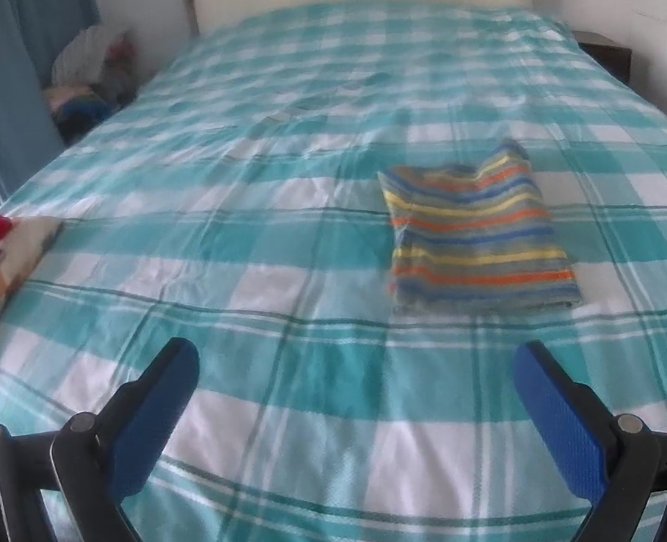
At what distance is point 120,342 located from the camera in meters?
0.381

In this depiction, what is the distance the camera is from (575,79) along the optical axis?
2.419ft

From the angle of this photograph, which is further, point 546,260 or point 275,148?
point 275,148

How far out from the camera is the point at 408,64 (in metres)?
1.014

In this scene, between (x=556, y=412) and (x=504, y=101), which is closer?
(x=556, y=412)

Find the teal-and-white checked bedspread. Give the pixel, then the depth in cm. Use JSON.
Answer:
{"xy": [298, 380], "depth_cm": 32.2}

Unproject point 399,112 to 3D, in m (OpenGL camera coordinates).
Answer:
(0.129, 0.312, -0.695)

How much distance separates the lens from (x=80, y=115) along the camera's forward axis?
1601 millimetres

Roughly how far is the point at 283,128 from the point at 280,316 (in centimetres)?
49.8

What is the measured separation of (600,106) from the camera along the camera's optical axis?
0.592m

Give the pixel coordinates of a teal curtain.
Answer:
(5, 14)

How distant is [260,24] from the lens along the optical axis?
4.582 ft

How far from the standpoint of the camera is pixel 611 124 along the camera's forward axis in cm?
52.7

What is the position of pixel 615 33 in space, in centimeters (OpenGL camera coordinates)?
(148.8, 121.9, -127.9)

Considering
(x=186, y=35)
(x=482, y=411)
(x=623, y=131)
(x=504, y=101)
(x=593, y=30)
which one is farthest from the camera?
(x=186, y=35)

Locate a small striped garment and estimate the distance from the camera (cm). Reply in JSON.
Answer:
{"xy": [478, 234], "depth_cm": 38.8}

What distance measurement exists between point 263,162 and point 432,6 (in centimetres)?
119.6

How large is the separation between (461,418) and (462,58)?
3.583ft

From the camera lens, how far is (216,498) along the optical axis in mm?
246

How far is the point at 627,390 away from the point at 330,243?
13.84 inches
